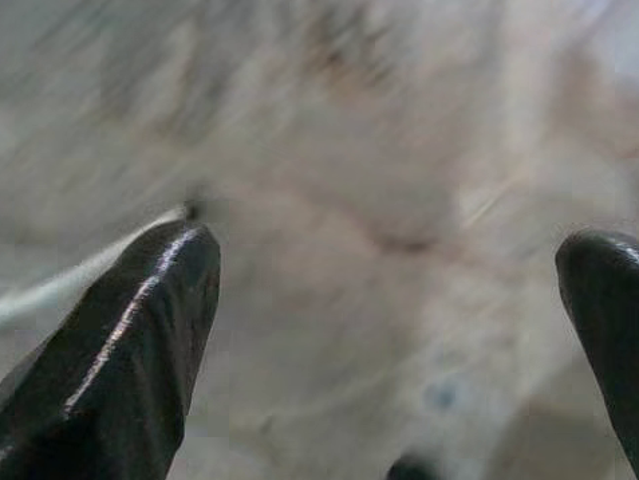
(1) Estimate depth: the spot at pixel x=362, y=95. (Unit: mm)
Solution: 809 millimetres
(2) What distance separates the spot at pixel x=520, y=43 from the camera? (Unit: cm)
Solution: 80.7 centimetres
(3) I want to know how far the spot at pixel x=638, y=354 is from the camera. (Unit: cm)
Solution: 7.4 centimetres
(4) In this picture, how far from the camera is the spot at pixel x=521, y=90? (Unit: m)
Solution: 0.786 metres
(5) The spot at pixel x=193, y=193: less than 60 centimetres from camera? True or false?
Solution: False
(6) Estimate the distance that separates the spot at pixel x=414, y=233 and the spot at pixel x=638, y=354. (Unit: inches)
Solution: 26.8 inches
